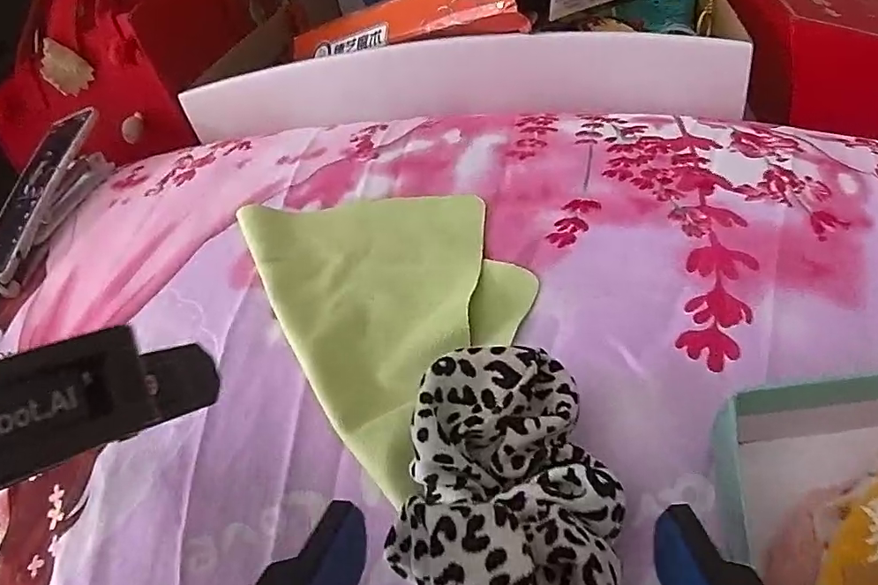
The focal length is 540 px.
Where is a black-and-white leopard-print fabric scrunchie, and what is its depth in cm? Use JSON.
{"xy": [506, 535], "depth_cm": 11.0}
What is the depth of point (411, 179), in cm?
25.9
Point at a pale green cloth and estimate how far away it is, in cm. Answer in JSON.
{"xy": [379, 288], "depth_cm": 21.7}
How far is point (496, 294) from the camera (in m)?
0.207
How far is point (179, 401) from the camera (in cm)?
12.6
